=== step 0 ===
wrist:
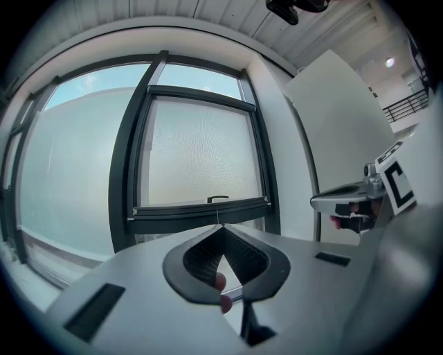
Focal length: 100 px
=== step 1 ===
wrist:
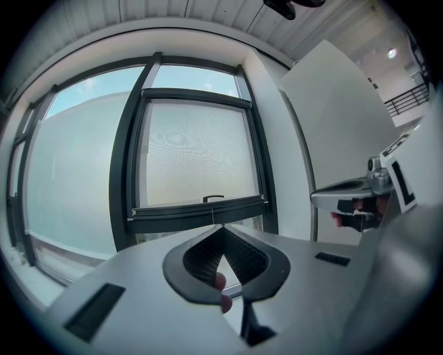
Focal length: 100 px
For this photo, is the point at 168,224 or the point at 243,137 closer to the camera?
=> point at 168,224
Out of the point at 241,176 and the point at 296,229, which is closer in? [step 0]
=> point at 296,229
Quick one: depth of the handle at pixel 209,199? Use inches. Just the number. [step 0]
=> 22.7
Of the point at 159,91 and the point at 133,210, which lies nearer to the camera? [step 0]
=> point at 133,210
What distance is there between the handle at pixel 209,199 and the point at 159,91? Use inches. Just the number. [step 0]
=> 29.6
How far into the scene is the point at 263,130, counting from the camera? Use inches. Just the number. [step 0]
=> 27.2
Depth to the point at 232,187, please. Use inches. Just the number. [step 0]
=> 25.1
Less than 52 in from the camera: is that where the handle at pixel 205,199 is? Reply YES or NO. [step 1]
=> YES
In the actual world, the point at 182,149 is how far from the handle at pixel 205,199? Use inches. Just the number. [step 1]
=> 12.5
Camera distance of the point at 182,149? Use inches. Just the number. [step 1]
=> 22.3
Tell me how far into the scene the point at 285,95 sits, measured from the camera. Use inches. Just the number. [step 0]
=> 21.4
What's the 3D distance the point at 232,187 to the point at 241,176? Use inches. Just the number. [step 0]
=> 3.8
